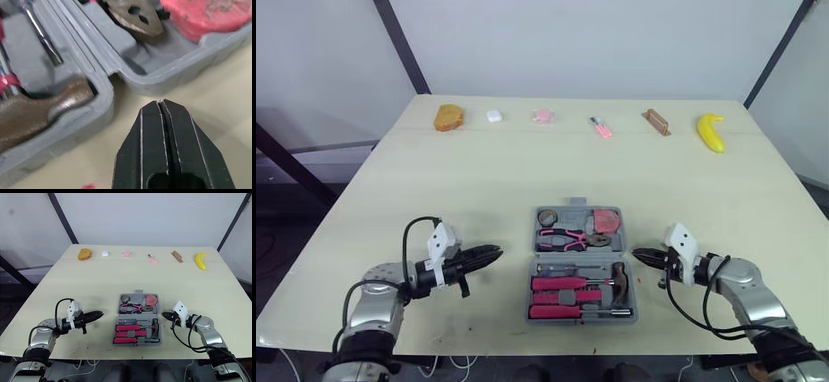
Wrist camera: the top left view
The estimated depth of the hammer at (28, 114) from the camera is 10.8 cm.
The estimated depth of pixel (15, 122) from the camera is 10.5 cm.
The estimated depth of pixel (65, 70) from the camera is 12.5 cm.
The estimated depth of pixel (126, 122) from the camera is 11.7 cm.
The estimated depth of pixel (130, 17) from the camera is 13.6 cm.
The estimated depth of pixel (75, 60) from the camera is 12.6 cm.
